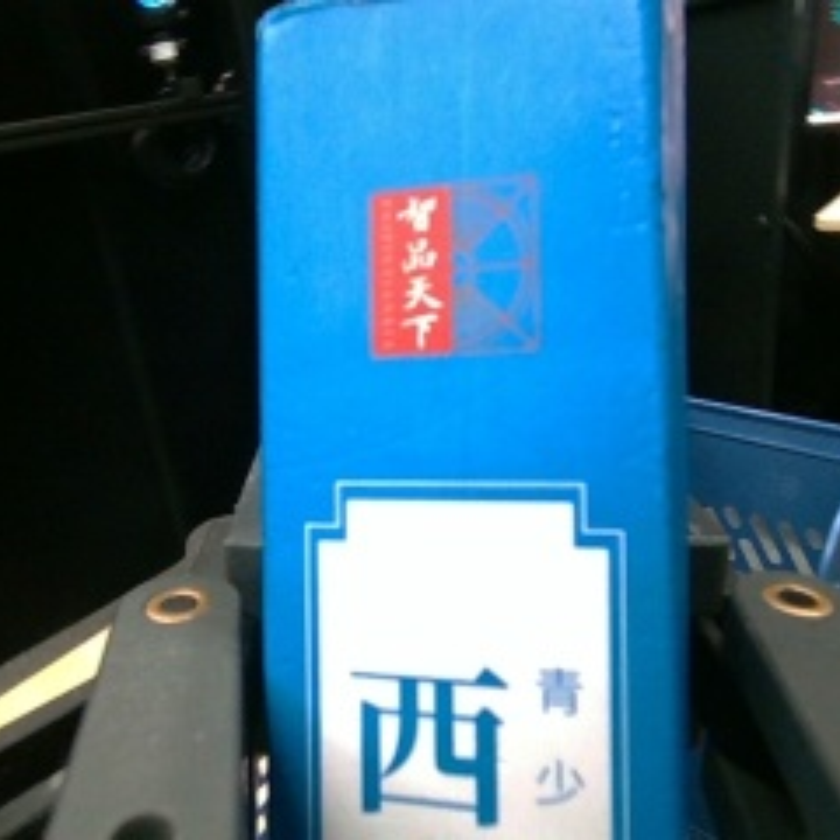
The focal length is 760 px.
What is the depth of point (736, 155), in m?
1.464
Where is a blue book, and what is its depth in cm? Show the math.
Location: (463, 435)
Edge pixels: (260, 422), (676, 417)
Size in pixels = √((676 - 260)² + (422 - 417)²) = 416 px
Actual size ≈ 3.7 cm
Depth = focal length · actual size / size in pixels = 760 · 3.7 / 416 = 6.8 cm
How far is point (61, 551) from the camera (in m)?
1.432
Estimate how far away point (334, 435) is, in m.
0.071
